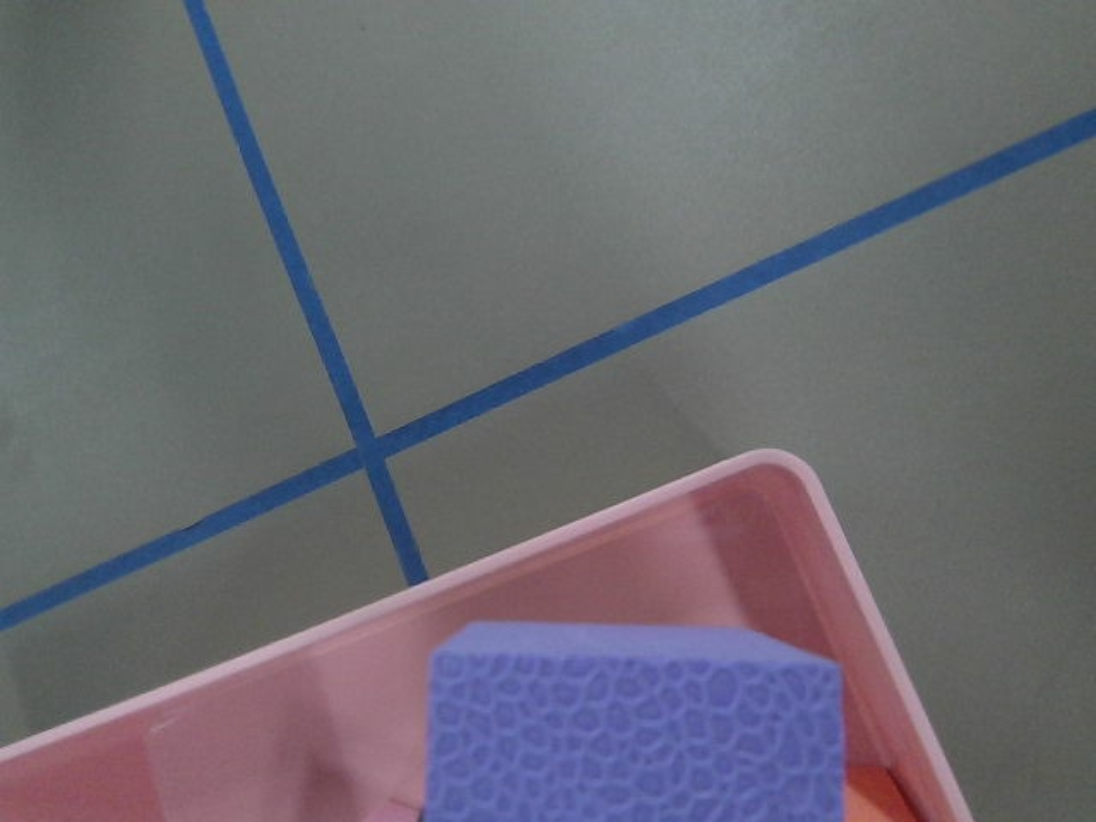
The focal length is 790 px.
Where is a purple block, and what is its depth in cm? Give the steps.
Location: (560, 723)
Edges: (428, 722), (841, 722)
Apparent size = 841 - 428 = 413 px
Physical size ≈ 5.4 cm
Distance = focal length × physical size / apparent size = 790 × 5.4 / 413 = 10.3 cm
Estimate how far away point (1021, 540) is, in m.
0.296
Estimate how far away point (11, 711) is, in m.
0.379
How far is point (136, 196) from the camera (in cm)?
38.9
